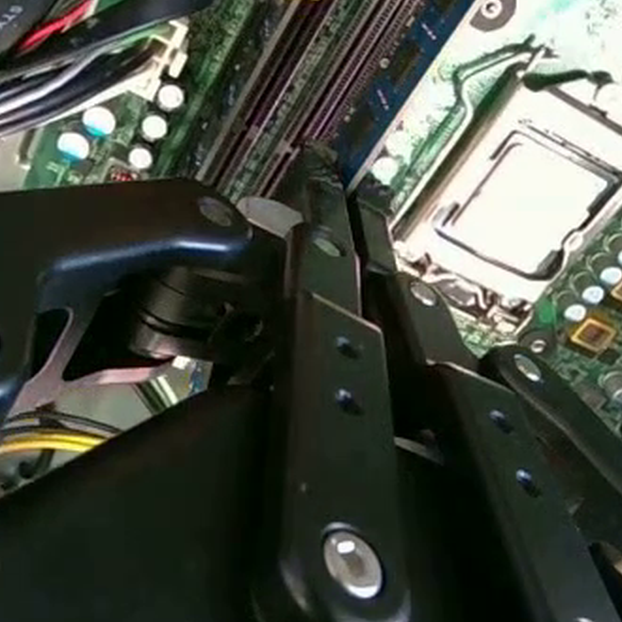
The square processor socket located at (545,172): how wide? (Unit: centimetres) A rough figure will do. Leave out the unit.
=> 6
